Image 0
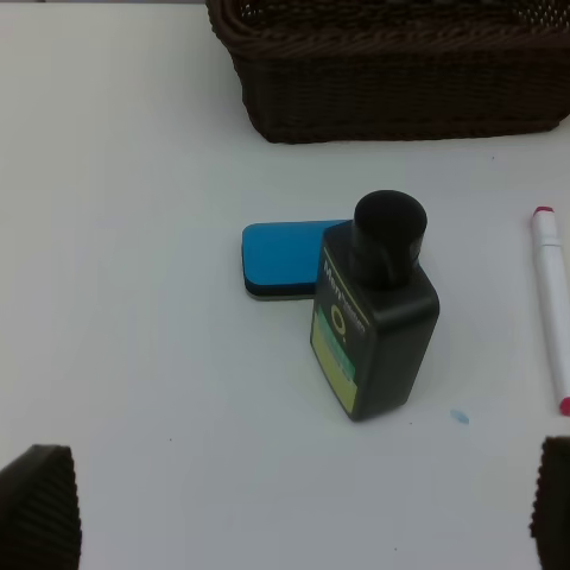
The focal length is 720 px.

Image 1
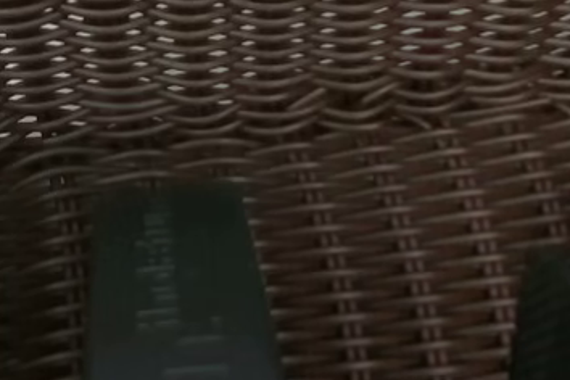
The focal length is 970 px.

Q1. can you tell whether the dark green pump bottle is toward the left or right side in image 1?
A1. left

